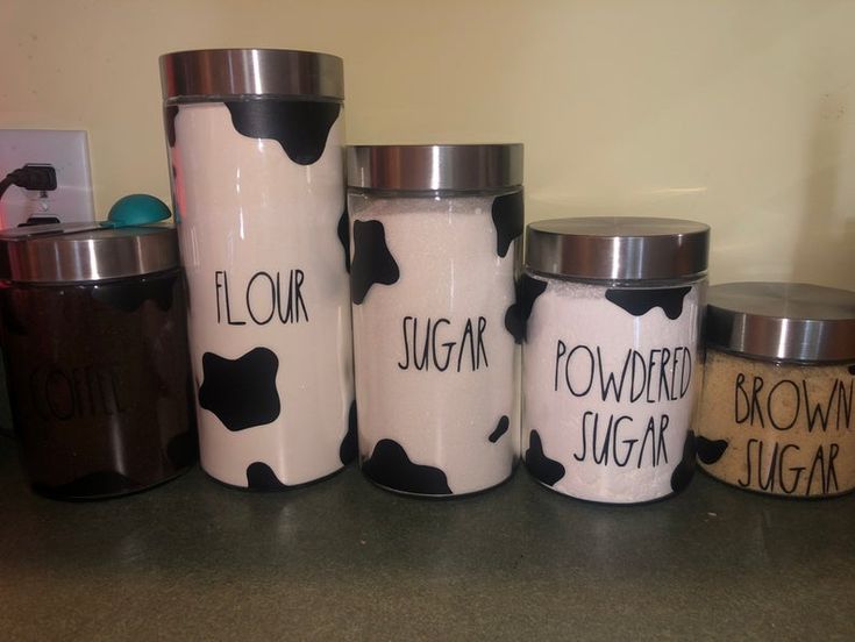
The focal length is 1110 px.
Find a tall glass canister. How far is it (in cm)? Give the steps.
Location: (265, 258)
Opposite edges: (248, 49), (283, 485)
Size in the image = √((283 − 248)² + (485 − 49)²) = 437 px
Real size ≈ 26.6 cm
Depth = focal length × real size / size in the image = 1110 × 26.6 / 437 = 67.6 cm
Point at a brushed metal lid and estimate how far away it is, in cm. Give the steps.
Location: (251, 75)
Opposite edges: (161, 72), (342, 75)
Size in the image = √((342 − 161)² + (75 − 72)²) = 181 px
Real size ≈ 10.5 cm
Depth = focal length × real size / size in the image = 1110 × 10.5 / 181 = 64.4 cm
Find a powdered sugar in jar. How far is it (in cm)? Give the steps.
Location: (613, 355)
Opposite edges: (606, 501), (618, 218)
Size in the image = √((618 − 606)² + (501 − 218)²) = 283 px
Real size ≈ 17.0 cm
Depth = focal length × real size / size in the image = 1110 × 17.0 / 283 = 66.7 cm
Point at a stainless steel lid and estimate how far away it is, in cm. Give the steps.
Location: (617, 247)
Opposite edges: (526, 247), (707, 249)
Size in the image = √((707 − 526)² + (249 − 247)²) = 181 px
Real size ≈ 10.6 cm
Depth = focal length × real size / size in the image = 1110 × 10.6 / 181 = 65.0 cm
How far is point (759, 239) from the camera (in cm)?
77.2
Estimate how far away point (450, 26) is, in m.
0.749
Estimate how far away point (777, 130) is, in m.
0.753
